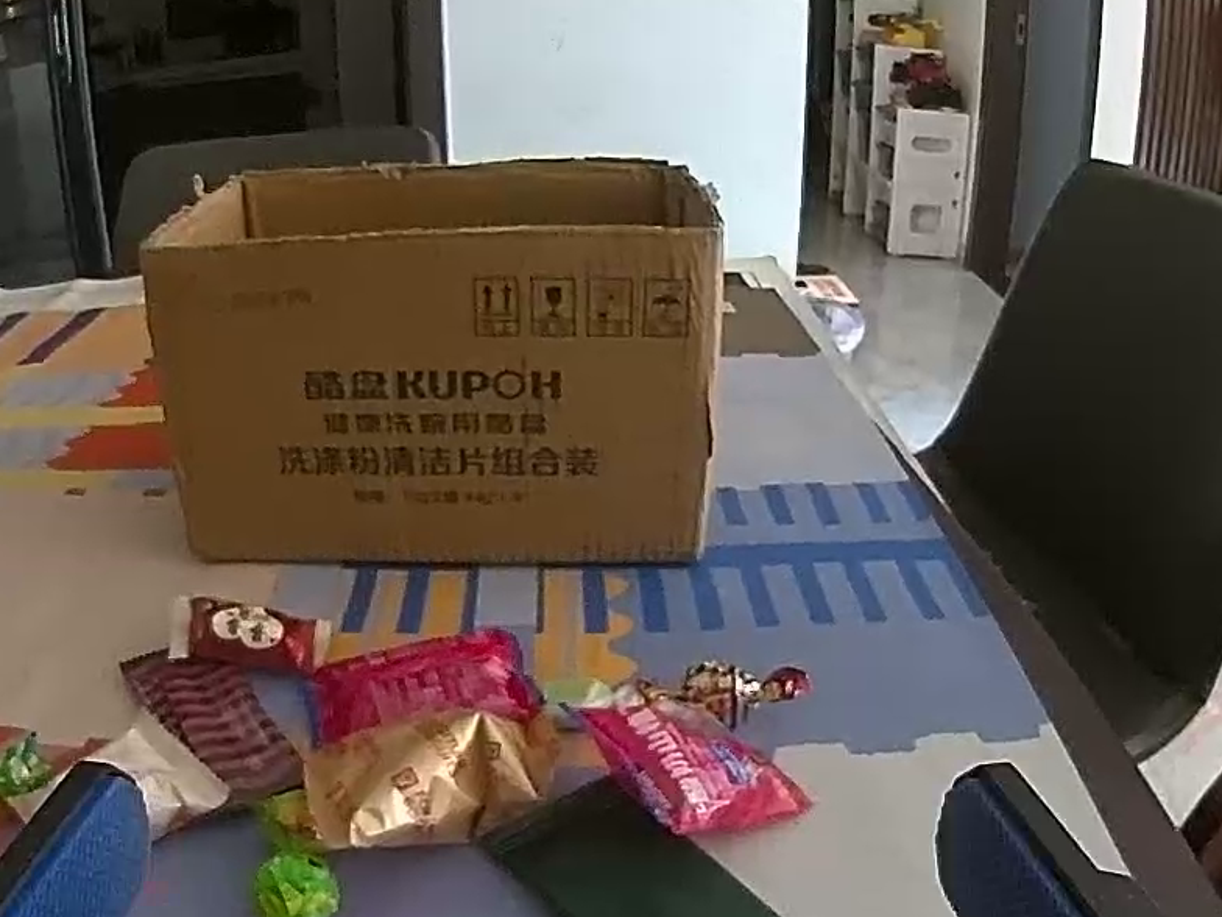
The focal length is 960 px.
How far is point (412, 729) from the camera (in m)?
0.285
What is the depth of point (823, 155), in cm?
431.5
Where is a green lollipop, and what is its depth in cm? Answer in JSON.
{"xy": [298, 892], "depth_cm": 24.6}
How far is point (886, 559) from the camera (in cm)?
42.3
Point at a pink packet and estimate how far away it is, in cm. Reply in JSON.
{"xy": [695, 768], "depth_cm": 27.1}
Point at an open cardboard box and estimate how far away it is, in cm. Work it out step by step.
Location: (438, 409)
Edges: (155, 362), (717, 362)
Size in pixels = 717 − 155 = 562 px
Real size ≈ 23.1 cm
Depth = focal length × real size ÷ size in pixels = 960 × 23.1 ÷ 562 = 39.5 cm
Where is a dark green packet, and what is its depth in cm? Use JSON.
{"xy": [641, 908], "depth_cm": 25.2}
